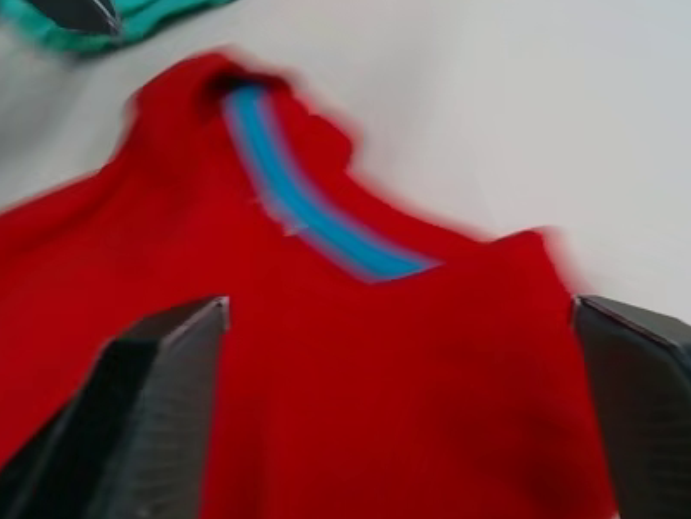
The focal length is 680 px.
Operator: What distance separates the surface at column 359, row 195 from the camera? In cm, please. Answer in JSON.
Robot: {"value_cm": 20.6}
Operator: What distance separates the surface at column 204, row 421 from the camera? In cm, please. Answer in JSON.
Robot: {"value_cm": 9.1}
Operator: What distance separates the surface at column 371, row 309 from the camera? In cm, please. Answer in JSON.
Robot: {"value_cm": 17.1}
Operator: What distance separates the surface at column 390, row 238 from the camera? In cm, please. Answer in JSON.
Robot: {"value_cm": 19.1}
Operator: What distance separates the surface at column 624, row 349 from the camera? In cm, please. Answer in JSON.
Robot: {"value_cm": 8.4}
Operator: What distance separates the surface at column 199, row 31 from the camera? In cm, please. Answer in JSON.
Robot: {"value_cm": 33.8}
